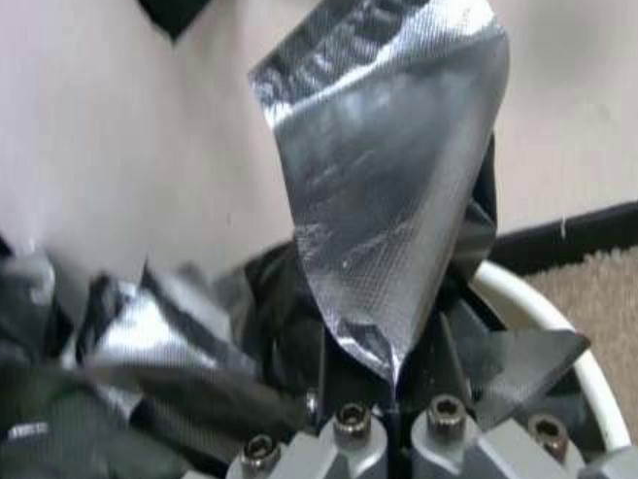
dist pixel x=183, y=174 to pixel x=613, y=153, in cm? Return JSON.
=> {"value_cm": 53.0}
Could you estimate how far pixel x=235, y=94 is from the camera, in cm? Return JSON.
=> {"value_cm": 55.7}
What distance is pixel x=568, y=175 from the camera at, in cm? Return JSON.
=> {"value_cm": 55.4}
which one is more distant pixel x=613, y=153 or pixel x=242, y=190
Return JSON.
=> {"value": "pixel x=242, y=190"}
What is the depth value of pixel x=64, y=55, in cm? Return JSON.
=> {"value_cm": 55.9}
